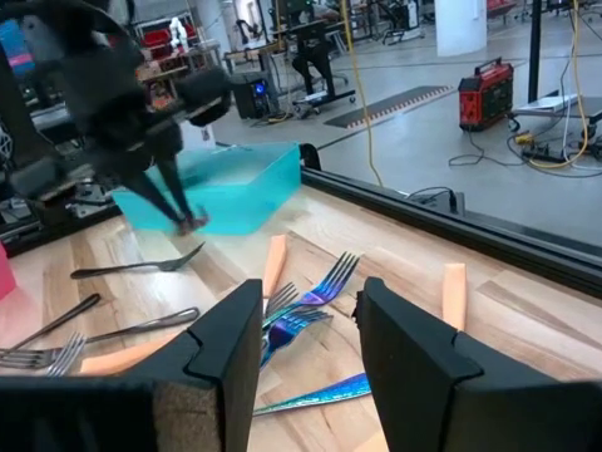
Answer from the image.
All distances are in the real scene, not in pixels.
distance from pixel (339, 402) to pixel (403, 431) is roughly 21.8 cm
Out of pixel (489, 163) and pixel (403, 431), closest to the camera is pixel (403, 431).
Relative to the camera, pixel (131, 264) sits at a depth of 52.6 cm.
The estimated depth of pixel (339, 402) from the camera is 27.9 cm.
From the look of it, pixel (424, 256) is 41.6 cm from the camera.
From the camera's viewpoint, the farther of pixel (452, 78) and pixel (223, 389) is pixel (452, 78).
